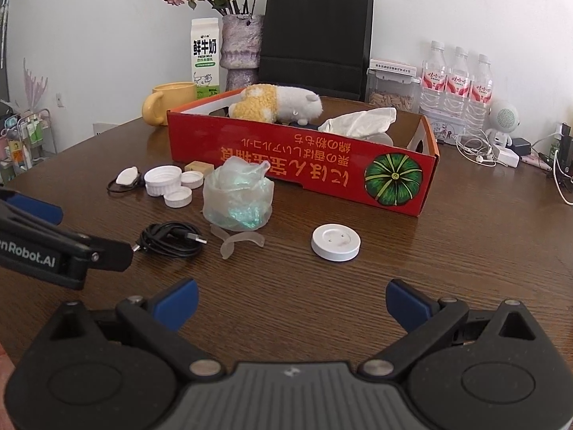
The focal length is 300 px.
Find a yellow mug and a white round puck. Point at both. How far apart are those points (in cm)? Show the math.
Yellow mug: at (168, 96), depth ≈ 49.9 cm
White round puck: at (335, 243), depth ≈ 23.5 cm
Offset in the image plane ≈ 36.8 cm
Depth offset = 49.9 - 23.5 = 26.4 cm
Distance = sqrt(offset in the image plane^2 + depth offset^2) = sqrt(36.8^2 + 26.4^2) = 45.3 cm
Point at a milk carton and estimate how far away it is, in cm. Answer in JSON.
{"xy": [205, 30], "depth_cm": 60.6}
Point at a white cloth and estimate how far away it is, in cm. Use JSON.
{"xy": [357, 125], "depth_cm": 32.3}
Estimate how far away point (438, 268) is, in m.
0.227
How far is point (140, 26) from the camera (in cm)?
82.6
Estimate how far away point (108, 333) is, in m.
0.074
